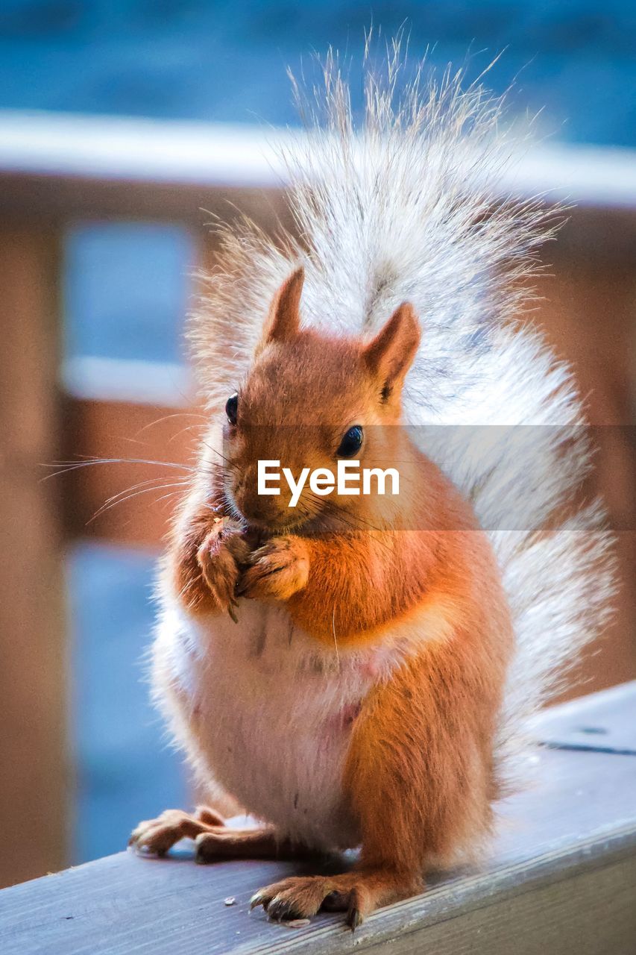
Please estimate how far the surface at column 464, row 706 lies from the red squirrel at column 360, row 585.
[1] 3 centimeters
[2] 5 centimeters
2
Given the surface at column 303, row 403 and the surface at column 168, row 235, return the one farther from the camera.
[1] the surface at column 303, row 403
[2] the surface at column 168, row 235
2
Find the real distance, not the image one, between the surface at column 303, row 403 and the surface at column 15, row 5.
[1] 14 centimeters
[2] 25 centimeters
1
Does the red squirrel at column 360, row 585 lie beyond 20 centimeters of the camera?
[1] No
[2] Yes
2
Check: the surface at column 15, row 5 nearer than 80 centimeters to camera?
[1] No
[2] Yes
2
